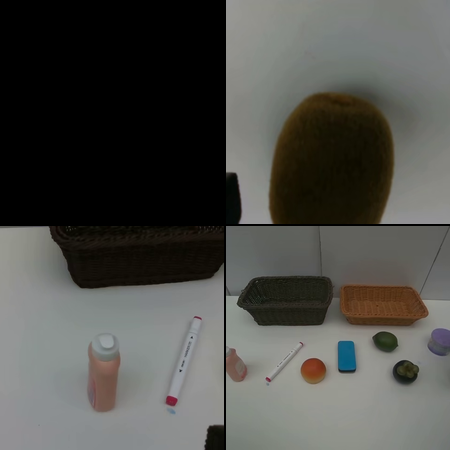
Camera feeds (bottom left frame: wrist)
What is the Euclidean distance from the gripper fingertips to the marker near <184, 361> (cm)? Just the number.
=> 30.9
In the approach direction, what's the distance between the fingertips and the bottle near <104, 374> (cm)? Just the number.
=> 16.4
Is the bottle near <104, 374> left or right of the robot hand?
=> right
